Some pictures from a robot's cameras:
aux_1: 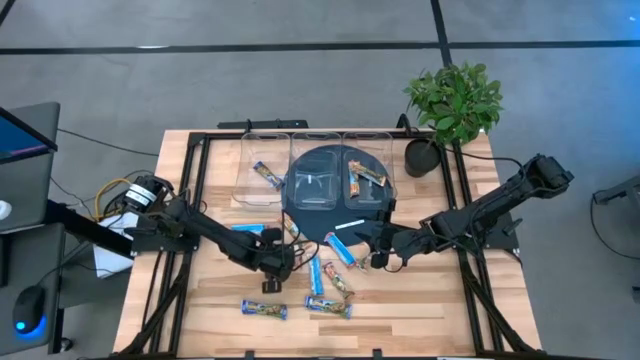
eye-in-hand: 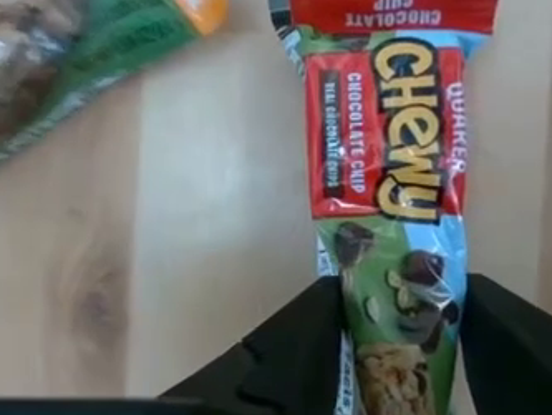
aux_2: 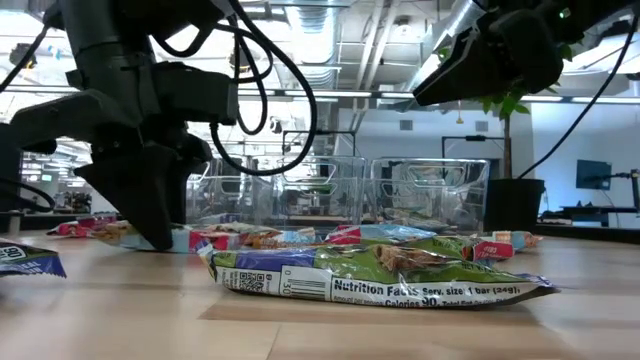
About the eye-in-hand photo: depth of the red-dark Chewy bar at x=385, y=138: 94 millimetres
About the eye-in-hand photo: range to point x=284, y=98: 115 millimetres
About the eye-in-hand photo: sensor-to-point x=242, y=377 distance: 66 millimetres
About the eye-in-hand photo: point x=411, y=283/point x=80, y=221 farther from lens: point x=80, y=221
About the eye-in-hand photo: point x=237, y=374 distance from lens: 67 millimetres
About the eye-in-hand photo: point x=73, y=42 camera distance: 111 millimetres
